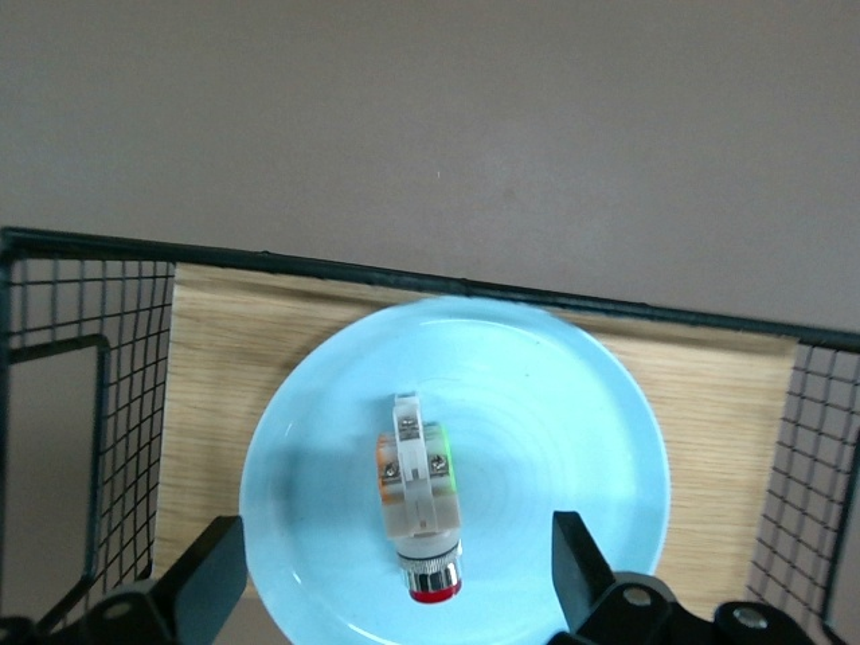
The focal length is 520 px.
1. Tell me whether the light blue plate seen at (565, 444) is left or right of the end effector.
Hmm, right.
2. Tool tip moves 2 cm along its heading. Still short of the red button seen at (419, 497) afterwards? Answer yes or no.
Yes
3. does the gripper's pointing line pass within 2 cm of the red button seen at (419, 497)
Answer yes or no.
Yes
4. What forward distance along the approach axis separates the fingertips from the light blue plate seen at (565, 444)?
73 mm ahead.
